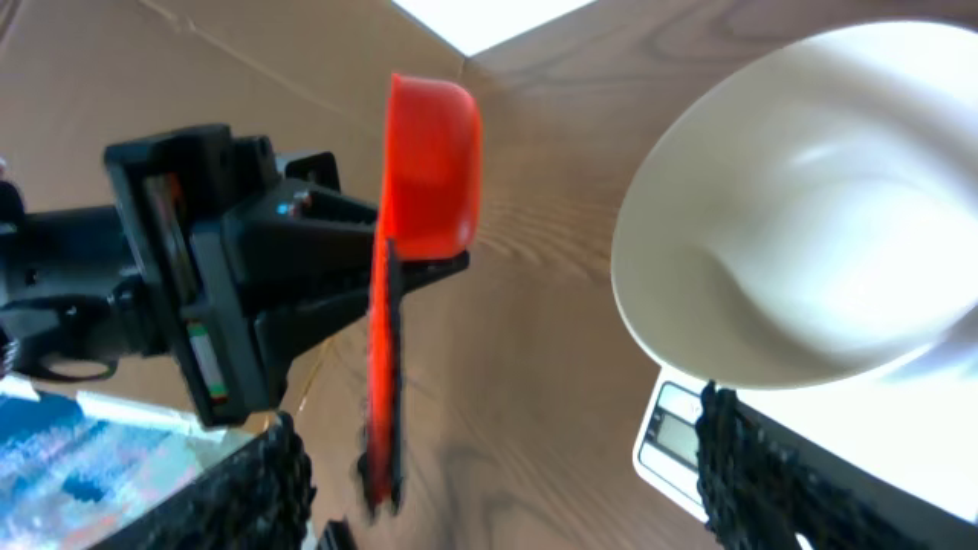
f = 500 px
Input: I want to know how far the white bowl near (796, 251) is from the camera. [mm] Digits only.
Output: 257
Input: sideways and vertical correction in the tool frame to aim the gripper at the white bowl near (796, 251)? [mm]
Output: 162 to the right, 26 down
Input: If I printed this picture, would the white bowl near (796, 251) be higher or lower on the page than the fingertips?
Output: higher
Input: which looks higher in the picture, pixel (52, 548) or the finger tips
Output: the finger tips
